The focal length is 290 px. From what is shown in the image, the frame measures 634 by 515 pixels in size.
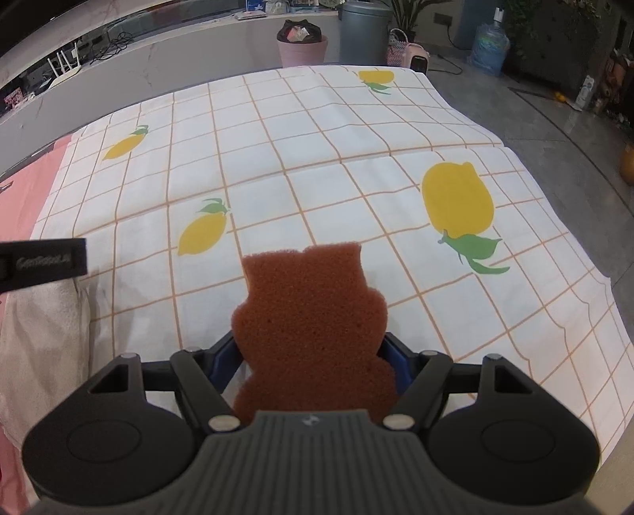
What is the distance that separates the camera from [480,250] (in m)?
0.19

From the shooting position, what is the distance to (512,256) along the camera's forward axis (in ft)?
0.62

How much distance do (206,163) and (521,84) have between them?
8.283 ft

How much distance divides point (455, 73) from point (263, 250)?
191.3 centimetres

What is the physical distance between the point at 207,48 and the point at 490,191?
54.84 inches

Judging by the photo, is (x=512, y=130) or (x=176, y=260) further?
(x=512, y=130)

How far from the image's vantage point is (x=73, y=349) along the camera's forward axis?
0.14m

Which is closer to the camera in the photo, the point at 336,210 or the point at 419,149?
the point at 336,210

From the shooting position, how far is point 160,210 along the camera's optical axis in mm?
204

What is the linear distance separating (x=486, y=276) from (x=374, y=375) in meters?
0.12

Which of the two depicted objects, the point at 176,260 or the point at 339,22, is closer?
the point at 176,260

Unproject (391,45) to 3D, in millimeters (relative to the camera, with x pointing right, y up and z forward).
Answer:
(400, 1125, 1168)

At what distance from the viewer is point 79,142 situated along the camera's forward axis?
0.27m

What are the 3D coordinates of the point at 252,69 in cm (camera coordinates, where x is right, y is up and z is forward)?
(-29.5, 96.8, 120.4)

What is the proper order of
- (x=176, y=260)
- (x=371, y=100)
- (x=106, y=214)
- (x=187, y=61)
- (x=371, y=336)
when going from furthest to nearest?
1. (x=187, y=61)
2. (x=371, y=100)
3. (x=106, y=214)
4. (x=176, y=260)
5. (x=371, y=336)

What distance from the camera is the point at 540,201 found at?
0.744ft

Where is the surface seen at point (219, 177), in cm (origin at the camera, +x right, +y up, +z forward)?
(-7.4, 7.1, 22.2)

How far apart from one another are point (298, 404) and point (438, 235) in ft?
0.50

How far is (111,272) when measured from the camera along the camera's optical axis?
0.17 metres

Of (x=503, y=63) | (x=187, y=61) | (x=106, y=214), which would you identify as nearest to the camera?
(x=106, y=214)

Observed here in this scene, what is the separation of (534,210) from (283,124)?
0.25m

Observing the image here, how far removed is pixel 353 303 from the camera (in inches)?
4.38

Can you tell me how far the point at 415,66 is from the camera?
980 millimetres
